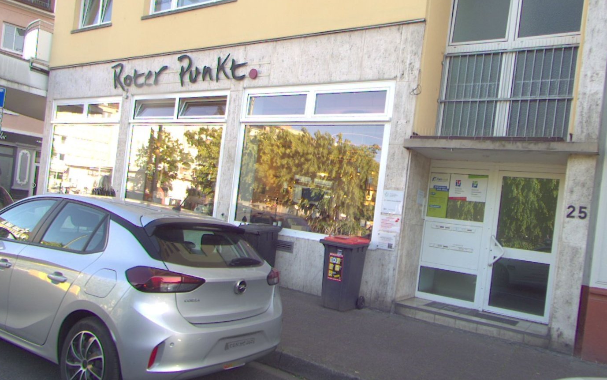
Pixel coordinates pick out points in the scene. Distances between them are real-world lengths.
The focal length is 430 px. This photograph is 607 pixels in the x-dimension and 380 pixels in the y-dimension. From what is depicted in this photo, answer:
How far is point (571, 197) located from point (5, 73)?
13.9 meters

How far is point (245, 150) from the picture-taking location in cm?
877

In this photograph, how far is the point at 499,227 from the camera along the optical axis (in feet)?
21.2

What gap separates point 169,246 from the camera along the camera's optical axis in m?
3.31

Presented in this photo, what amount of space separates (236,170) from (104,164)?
24.4ft

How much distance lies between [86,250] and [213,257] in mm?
919

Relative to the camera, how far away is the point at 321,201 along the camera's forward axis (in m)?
30.3

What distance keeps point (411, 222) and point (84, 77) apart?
9732 millimetres

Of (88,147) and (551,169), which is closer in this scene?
(551,169)

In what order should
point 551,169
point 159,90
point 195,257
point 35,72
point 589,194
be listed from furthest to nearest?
point 35,72, point 159,90, point 551,169, point 589,194, point 195,257

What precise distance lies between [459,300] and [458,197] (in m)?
1.95

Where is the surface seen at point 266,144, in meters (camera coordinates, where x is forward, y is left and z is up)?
(14.66, 1.20, 1.41)

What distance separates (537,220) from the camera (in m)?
6.14

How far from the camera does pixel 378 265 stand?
6.64 meters

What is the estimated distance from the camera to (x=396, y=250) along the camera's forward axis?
649cm

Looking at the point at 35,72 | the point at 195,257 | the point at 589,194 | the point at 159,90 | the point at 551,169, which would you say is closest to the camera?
the point at 195,257

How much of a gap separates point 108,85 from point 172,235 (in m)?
9.33

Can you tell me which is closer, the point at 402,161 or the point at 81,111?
the point at 402,161

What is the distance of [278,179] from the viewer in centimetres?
1531

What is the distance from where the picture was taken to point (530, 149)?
5.38 m

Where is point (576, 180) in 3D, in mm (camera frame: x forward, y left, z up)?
(5171, -3419, 119)

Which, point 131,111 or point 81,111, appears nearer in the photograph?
point 131,111

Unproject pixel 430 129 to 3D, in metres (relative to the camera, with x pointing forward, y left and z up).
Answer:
(7.05, -2.08, 0.96)
